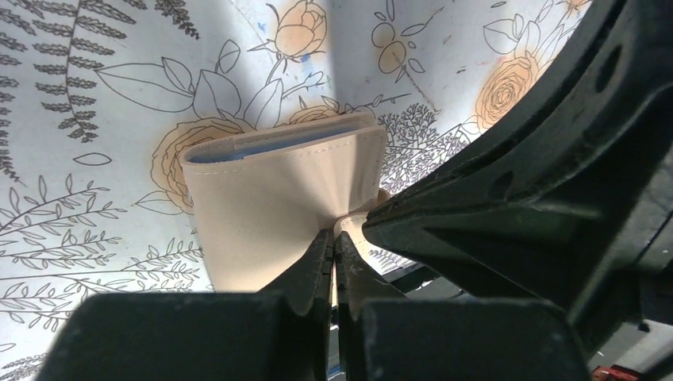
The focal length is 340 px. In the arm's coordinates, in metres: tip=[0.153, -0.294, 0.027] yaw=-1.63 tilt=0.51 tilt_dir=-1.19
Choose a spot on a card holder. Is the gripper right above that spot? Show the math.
Card holder: pixel (286, 178)
Going straight down, the gripper lands at: (316, 212)
Gap right in the image ≈ -0.018 m
Gap up in the image ≈ 0.038 m
Image right, in the arm's axes = (cos(yaw), sin(yaw)) = (cos(-1.63), sin(-1.63)) = (-0.059, -0.998)
Image up, in the arm's axes = (-sin(yaw), cos(yaw)) = (0.998, -0.059)
Move = gap right × image right + gap up × image up = -0.018 × (-0.059, -0.998) + 0.038 × (0.998, -0.059) = (0.039, 0.016) m
Target = tip + move = (0.153, -0.294) + (0.039, 0.016) = (0.192, -0.278) m
Length of the move = √(0.039² + 0.016²) = 0.042 m
Lined up (within 0.02 m)? 0.042 ≥ 0.02, so no
